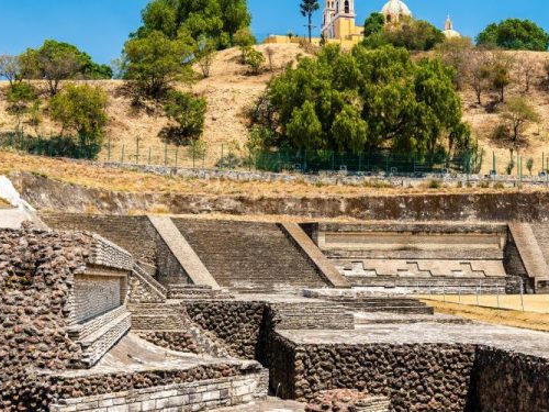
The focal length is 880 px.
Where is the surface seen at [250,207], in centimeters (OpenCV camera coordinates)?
(-112, 5, 4193)

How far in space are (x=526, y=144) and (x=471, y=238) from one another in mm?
28032

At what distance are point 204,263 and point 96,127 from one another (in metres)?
26.7

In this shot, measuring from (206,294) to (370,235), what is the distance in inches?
545

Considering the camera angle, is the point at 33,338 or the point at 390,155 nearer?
the point at 33,338

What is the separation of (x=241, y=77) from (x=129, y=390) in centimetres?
6127

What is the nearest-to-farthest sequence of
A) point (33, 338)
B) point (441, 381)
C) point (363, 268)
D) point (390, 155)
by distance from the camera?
point (33, 338), point (441, 381), point (363, 268), point (390, 155)

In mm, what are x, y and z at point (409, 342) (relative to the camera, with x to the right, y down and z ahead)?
(2457, 2488, 15957)

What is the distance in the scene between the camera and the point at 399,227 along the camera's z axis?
36188 millimetres

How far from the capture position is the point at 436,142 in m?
57.3

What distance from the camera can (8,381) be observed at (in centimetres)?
1194

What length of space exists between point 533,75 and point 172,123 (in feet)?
107

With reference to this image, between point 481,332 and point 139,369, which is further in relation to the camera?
point 481,332

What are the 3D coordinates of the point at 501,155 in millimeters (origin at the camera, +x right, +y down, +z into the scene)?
(15652, -3489, 60045)

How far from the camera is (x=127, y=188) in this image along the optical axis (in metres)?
42.2

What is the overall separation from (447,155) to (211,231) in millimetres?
26203

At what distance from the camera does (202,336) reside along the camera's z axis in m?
19.1

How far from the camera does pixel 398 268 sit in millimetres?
35413

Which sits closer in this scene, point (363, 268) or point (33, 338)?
point (33, 338)

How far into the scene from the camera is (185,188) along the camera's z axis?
4486 centimetres

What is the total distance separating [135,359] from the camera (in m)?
15.4

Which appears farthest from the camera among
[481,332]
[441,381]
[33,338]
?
[481,332]

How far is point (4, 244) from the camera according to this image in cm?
1373
